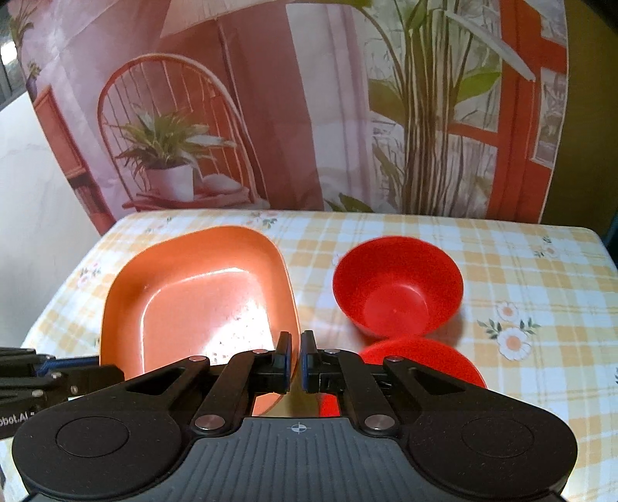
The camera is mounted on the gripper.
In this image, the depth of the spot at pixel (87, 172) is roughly 654 mm.
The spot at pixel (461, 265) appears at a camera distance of 298 mm.
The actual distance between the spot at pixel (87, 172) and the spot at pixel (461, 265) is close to 921 mm.
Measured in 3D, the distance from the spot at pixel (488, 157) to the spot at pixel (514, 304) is 219 mm.
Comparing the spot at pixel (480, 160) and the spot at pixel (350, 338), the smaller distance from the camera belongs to the spot at pixel (350, 338).
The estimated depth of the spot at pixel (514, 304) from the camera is 243 mm.
